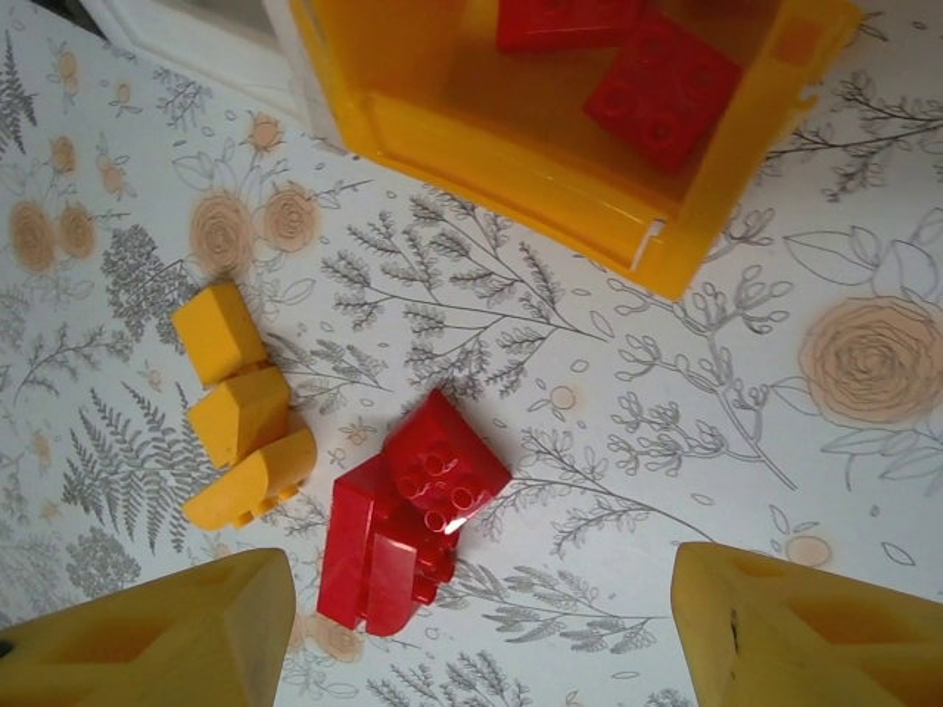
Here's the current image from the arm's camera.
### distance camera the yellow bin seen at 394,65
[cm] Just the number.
17.6

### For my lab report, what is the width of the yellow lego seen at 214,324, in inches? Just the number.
1.3

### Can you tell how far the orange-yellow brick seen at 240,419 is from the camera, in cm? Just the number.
23.8

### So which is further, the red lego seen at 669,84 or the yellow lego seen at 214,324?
yellow lego

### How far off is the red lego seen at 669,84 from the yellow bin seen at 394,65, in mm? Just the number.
82

